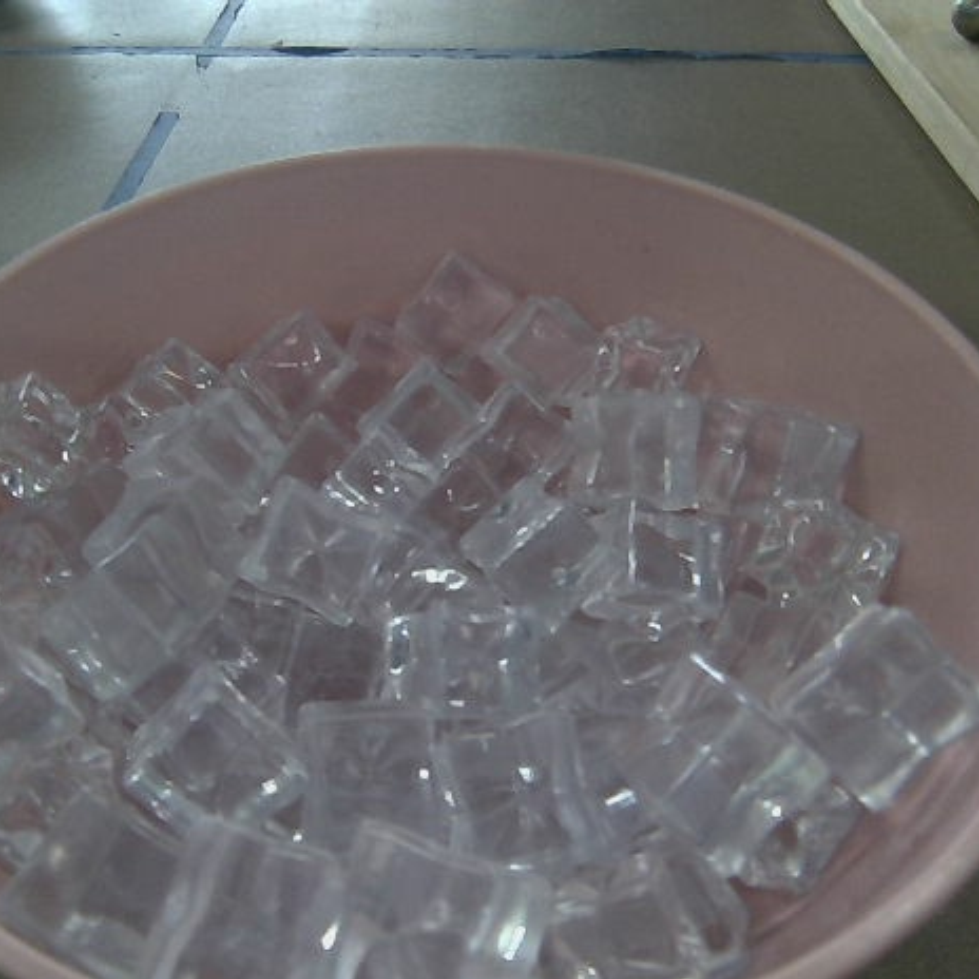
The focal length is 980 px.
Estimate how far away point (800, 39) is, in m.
0.508
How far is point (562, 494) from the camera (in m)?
0.222
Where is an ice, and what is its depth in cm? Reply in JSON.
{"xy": [878, 697], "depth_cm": 14.8}
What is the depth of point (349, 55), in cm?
51.7
